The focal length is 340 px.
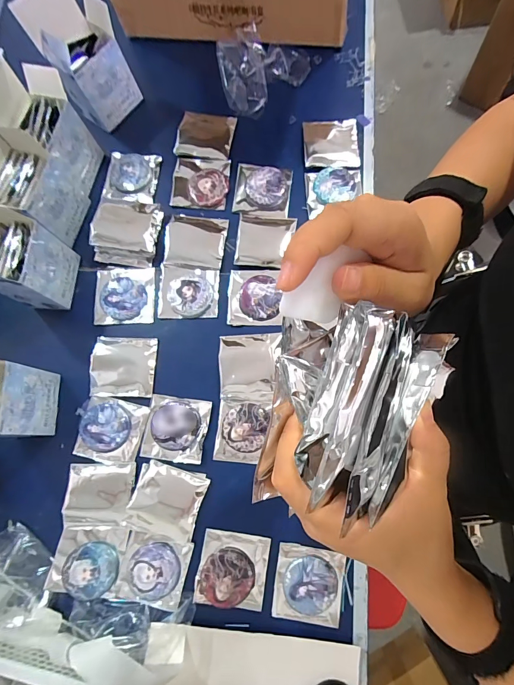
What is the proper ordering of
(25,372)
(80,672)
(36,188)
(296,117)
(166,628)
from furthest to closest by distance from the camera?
(296,117) → (36,188) → (25,372) → (166,628) → (80,672)

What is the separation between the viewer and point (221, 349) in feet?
1.74

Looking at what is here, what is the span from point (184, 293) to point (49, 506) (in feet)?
1.25

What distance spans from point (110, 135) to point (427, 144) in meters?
1.54

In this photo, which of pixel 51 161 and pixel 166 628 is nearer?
pixel 166 628

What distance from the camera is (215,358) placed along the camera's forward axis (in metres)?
0.55

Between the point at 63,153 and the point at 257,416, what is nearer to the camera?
the point at 257,416

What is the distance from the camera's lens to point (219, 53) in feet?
2.12

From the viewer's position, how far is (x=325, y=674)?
0.40 meters

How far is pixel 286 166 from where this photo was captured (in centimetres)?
63.6

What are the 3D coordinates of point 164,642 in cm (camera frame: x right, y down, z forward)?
(-11.8, 39.5, 42.3)

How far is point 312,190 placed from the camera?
61.8 centimetres

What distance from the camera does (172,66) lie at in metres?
0.75

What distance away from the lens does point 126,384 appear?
1.819ft

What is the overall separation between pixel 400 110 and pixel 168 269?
1.55 m

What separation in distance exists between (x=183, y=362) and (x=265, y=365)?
0.13 metres

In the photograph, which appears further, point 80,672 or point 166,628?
point 166,628

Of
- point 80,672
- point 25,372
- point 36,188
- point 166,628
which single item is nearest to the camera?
point 80,672

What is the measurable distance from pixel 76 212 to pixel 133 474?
1.465 ft

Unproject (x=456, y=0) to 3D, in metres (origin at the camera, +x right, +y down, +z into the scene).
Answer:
(0.906, -1.506, 1.593)

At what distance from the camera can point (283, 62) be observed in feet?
2.20

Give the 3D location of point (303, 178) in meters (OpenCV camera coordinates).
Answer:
(0.089, -0.284, 0.634)

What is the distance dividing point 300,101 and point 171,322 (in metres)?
0.47
